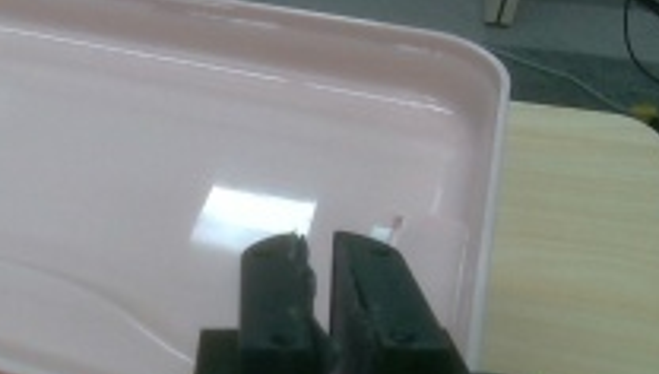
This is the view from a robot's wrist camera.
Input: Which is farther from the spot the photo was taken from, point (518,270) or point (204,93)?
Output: Point (518,270).
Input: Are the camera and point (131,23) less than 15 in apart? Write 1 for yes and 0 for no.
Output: 1
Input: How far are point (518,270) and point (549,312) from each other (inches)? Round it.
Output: Approx. 1 in.
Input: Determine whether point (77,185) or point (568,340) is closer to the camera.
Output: Point (77,185).
